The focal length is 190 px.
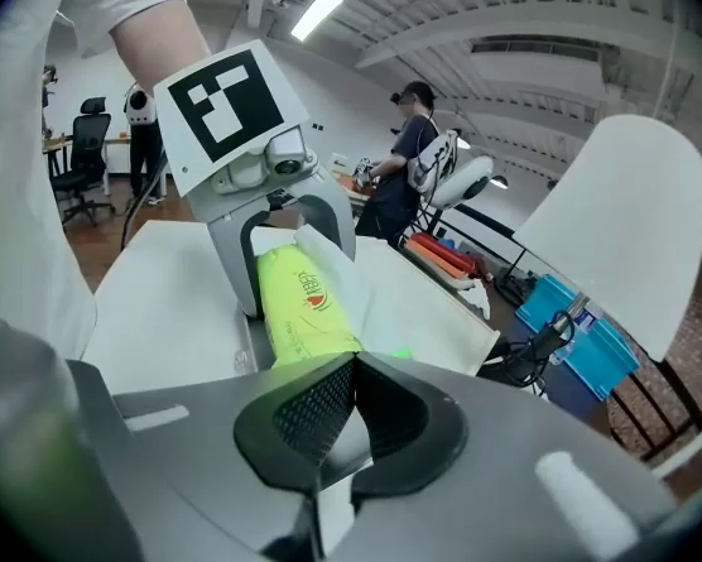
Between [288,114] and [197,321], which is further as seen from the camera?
[197,321]

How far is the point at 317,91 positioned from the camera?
2491 millimetres

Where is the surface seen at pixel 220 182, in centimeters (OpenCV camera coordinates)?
(-8.8, -6.3, 10.2)

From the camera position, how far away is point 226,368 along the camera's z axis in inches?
6.58

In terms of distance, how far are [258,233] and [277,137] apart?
1.125 ft

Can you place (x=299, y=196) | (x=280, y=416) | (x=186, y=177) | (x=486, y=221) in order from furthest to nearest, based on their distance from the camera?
(x=486, y=221), (x=299, y=196), (x=186, y=177), (x=280, y=416)

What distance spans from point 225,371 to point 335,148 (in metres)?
3.903

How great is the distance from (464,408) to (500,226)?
5.257ft

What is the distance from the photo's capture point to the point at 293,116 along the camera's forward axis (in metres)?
0.088

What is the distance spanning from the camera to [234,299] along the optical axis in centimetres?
23.5

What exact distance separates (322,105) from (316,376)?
13.644 feet

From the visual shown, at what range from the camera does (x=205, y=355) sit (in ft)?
0.547

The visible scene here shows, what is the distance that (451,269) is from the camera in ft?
1.560

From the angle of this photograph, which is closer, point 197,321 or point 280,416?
point 280,416

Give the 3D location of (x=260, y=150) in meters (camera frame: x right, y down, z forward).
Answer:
(-0.057, -0.080, 0.096)

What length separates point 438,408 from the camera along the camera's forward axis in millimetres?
51

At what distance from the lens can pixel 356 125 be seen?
9.915 feet

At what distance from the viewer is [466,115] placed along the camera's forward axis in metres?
2.768

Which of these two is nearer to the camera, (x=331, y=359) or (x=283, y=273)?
(x=331, y=359)

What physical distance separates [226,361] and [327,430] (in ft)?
0.483

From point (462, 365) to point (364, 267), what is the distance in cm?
17.1

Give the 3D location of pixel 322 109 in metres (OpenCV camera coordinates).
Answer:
(-0.541, -3.124, 2.676)

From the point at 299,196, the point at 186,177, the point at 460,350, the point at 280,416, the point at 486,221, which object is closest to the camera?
the point at 280,416
